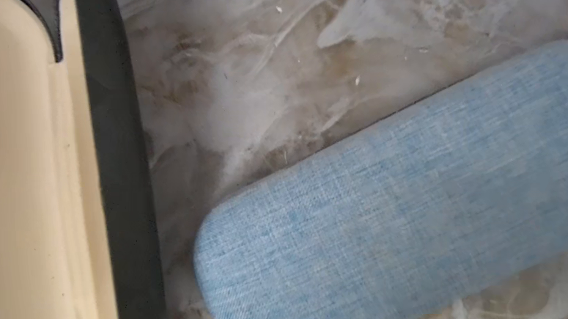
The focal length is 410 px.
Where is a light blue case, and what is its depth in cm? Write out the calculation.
Location: (469, 187)
Edges: (385, 119), (468, 294)
Apparent size = √((468 − 385)² + (294 − 119)²) = 194 px
Actual size ≈ 5.9 cm
Distance from the camera = focal length × actual size ÷ apparent size = 410 × 5.9 ÷ 194 = 12.5 cm
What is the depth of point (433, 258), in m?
0.130
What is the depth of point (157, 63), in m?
0.164
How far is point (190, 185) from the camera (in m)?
0.168
